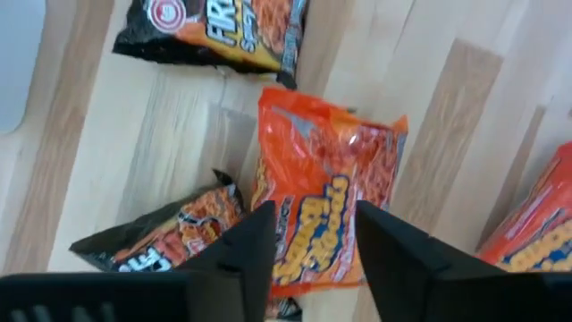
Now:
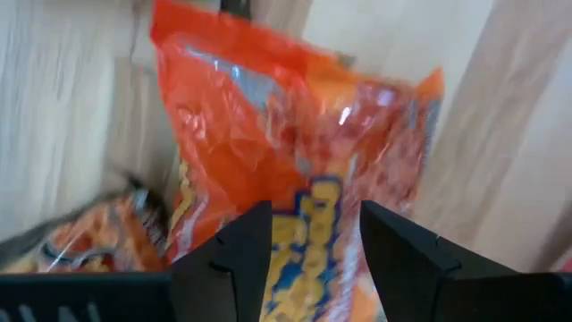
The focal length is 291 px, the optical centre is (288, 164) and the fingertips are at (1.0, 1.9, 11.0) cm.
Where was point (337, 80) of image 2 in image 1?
[347, 123]
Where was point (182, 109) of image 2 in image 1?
[268, 139]
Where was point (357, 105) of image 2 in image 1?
[358, 137]
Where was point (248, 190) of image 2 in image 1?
[298, 182]
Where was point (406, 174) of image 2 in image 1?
[385, 178]
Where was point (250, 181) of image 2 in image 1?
[300, 177]
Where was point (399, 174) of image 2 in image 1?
[381, 178]
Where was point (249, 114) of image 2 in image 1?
[300, 141]
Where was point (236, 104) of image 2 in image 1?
[294, 136]
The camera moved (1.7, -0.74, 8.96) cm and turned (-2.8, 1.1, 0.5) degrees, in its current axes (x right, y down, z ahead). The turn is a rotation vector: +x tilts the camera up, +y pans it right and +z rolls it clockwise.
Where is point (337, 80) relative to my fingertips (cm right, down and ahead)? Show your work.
Match in image 1: (347, 123)
Lens distortion: small
Without the rotation = (347, 123) rotated by (2.8, -1.1, -0.5) degrees = (341, 108)
Parallax in y = 108 - 80 = 28 px
Pixels from centre = 108 - 164 = -56 px
Depth = (focal length · move down - pixels from centre · move ahead) / parallax = (291 · (-0.74) - (-56) · 8.96) / 28 = (-215.34 - (-501.76)) / 28 = 286.42 / 28 = 10.2 cm
Right of the camera = (x - centre x) · depth / focal length = (337 - 288) · 10.2 / 291 = 1.7 cm
Down from the camera = (y - centre y) · depth / focal length = (80 - 164) · 10.2 / 291 = -2.9 cm
From the fingertips = (right, down, depth) - fingertips = (1.7, -2.9, 10.2) - (1.0, 1.9, 11.0) = (0.7, -4.8, -0.8) cm
Between the fingers? no
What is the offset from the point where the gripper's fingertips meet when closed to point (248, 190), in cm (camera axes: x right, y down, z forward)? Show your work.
Match in image 1: (298, 182)
Lens distortion: small
Without the rotation = (298, 182) rotated by (2.8, -1.1, -0.5) degrees = (292, 168)
Parallax in x = 292 - 248 = 44 px
Pixels from centre = 292 - 288 = 4 px
Depth = (focal length · move right - pixels from centre · move ahead) / parallax = (291 · 1.7 - 4 · 8.96) / 44 = (494.7 - 35.84) / 44 = 458.86 / 44 = 10.4 cm
Right of the camera = (x - centre x) · depth / focal length = (248 - 288) · 10.4 / 291 = -1.4 cm
Down from the camera = (y - centre y) · depth / focal length = (190 - 164) · 10.4 / 291 = 0.9 cm
From the fingertips = (right, down, depth) - fingertips = (-1.4, 0.9, 10.4) - (1.0, 1.9, 11.0) = (-2.4, -1.0, -0.6) cm
Between the fingers? maybe
